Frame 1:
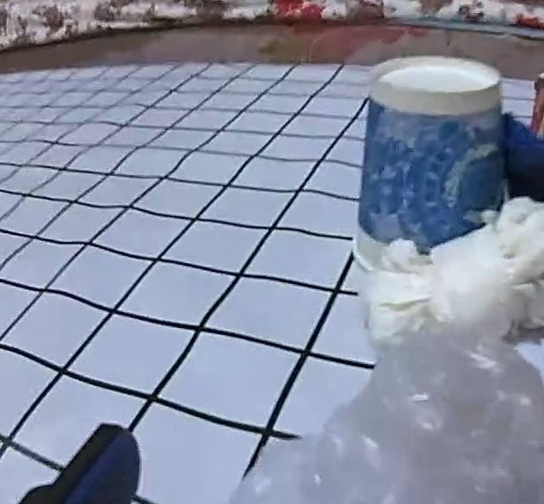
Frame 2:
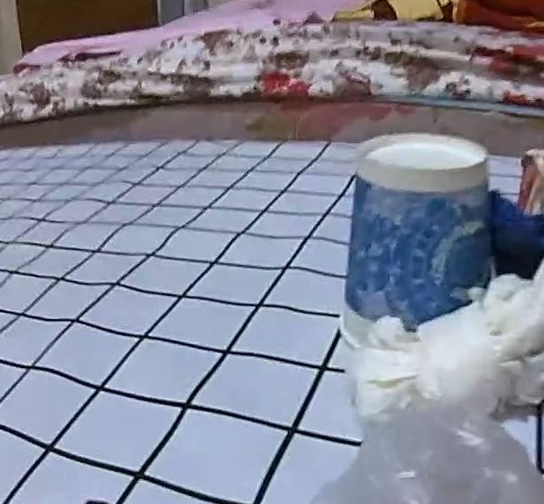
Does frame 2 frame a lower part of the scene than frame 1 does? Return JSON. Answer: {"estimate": "no"}
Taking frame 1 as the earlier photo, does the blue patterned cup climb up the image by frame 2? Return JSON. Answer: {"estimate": "no"}
